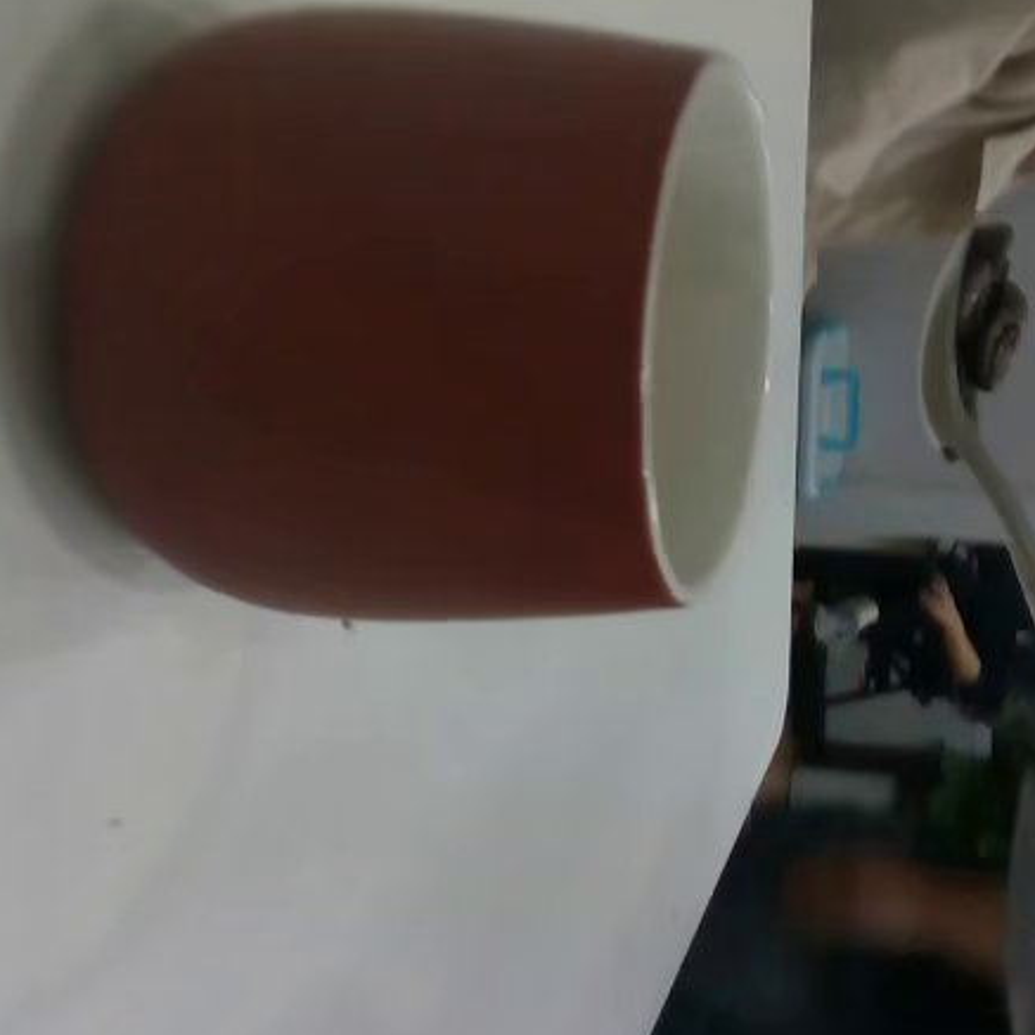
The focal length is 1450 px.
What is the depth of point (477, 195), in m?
0.179
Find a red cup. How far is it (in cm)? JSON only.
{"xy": [387, 339], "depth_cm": 18.0}
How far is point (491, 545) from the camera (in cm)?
19.1
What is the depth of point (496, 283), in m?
0.177
